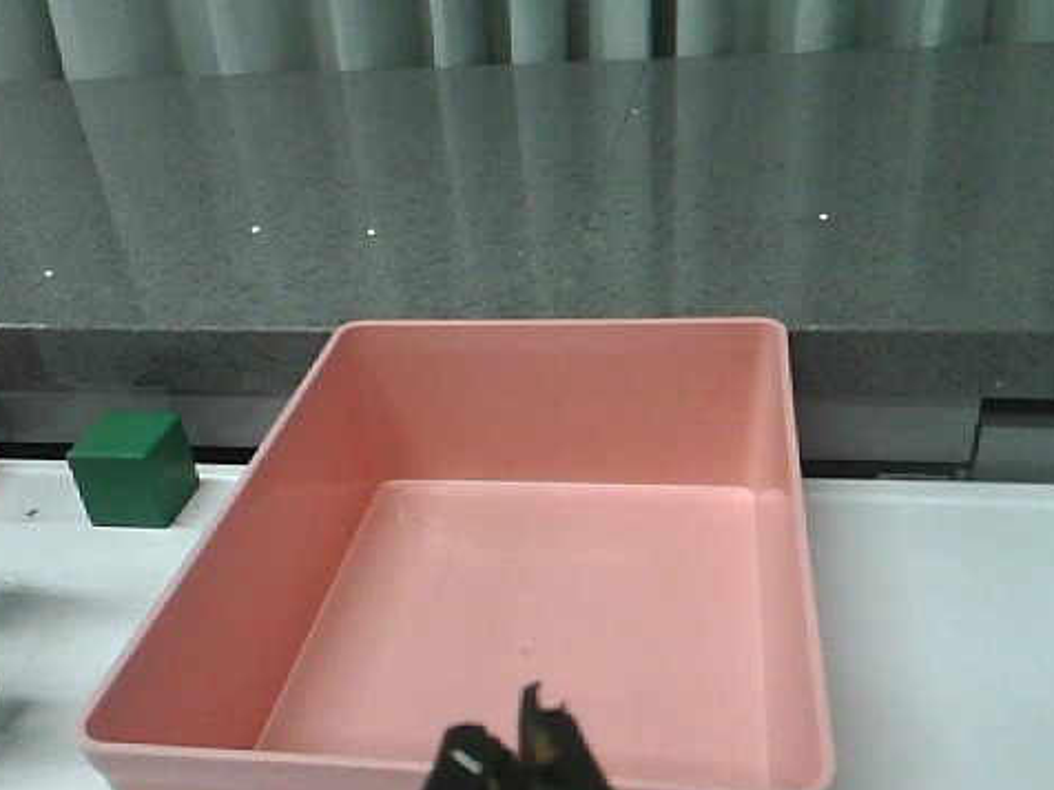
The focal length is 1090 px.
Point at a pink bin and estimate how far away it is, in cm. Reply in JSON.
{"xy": [483, 507], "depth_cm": 61.6}
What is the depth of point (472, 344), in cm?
58.7
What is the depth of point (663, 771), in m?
0.449
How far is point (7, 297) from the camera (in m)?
0.691
